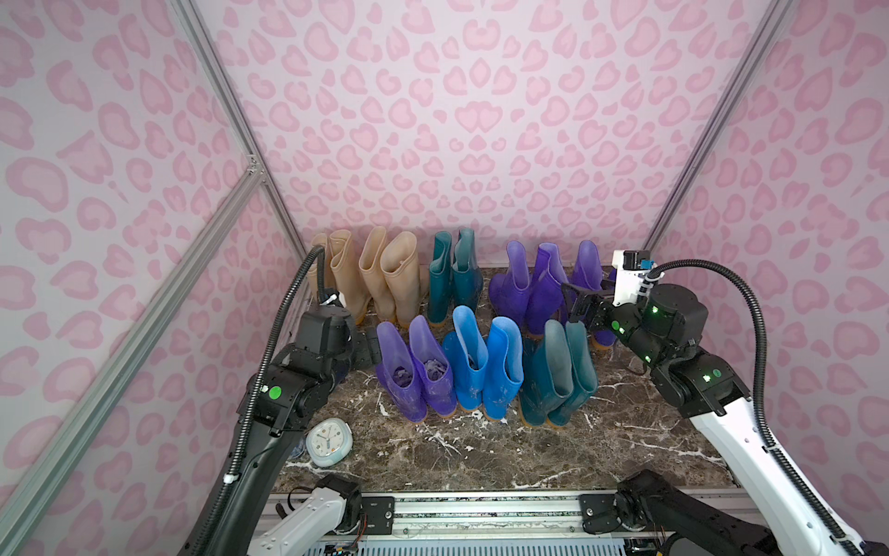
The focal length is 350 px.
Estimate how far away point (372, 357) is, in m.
0.62
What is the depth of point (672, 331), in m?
0.47
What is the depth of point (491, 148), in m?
0.96
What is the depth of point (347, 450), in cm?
82.3
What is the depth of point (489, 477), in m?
0.80
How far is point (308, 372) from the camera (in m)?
0.47
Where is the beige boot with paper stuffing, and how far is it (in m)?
(399, 257), 0.942 m
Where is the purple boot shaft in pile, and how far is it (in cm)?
(549, 277), 84.1 cm
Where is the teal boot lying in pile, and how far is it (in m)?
(468, 281), 0.873 m
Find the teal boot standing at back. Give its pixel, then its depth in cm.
(439, 288), 90.8 cm
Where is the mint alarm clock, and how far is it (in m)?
(328, 442), 0.830 m
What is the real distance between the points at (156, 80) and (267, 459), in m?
0.75
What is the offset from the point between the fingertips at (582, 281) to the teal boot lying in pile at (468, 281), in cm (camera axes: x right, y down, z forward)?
-21.1, -1.0, 21.0
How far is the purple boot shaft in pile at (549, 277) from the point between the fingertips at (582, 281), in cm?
18.0
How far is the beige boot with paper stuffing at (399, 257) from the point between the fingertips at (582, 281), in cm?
49.1
